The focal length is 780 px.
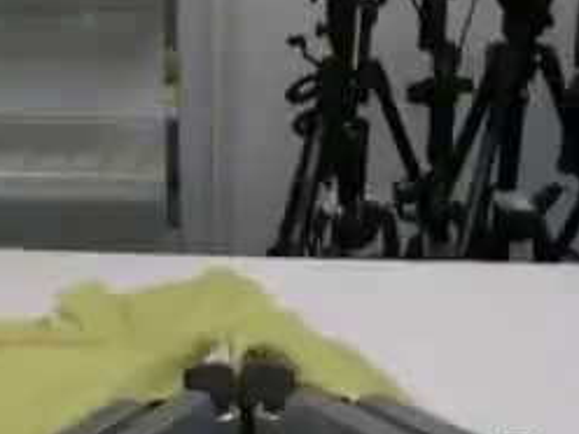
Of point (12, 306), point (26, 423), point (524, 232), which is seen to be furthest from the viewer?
point (524, 232)

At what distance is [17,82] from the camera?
1.43m

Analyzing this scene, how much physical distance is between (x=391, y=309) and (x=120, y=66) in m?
1.00

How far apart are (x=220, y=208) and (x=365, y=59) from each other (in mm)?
651

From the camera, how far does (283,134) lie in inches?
63.23

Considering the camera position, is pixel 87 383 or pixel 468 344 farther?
pixel 468 344

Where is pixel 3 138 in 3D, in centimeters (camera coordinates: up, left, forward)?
(13.6, 49.9, 130.7)

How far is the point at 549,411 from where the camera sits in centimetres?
44.0

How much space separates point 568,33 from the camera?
1.52 m

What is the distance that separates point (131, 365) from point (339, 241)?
27.62 inches

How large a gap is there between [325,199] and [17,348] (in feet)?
2.50

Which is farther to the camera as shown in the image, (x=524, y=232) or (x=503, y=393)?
(x=524, y=232)

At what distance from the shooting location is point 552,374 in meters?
0.48

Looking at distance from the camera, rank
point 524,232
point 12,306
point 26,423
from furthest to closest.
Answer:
point 524,232
point 12,306
point 26,423

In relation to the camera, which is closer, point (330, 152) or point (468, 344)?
point (468, 344)

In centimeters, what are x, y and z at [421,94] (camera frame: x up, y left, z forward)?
(18.1, -19.2, 117.0)

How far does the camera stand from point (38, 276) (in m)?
0.59

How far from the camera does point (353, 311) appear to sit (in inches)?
21.79

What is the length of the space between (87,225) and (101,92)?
0.25 metres

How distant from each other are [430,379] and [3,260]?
36.1cm

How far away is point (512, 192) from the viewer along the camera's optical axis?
130.0 centimetres

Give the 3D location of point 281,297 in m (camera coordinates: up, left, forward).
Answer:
(-0.060, 0.008, 0.577)

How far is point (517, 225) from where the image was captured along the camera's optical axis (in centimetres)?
127.4
